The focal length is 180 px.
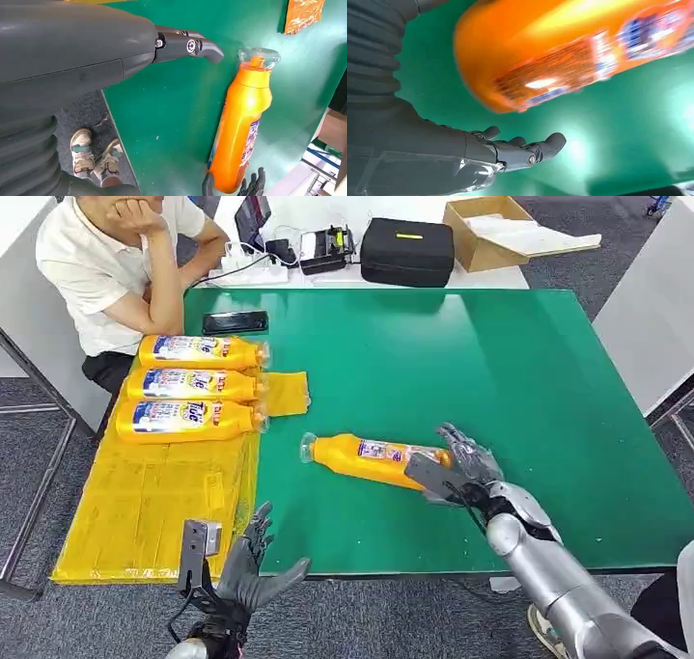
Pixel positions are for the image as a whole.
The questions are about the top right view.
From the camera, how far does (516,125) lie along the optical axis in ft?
0.856

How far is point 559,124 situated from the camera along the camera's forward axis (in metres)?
0.259

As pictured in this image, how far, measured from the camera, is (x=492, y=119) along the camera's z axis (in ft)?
0.832

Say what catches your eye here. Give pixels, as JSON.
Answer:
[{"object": "orange bottle", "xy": [560, 53]}]
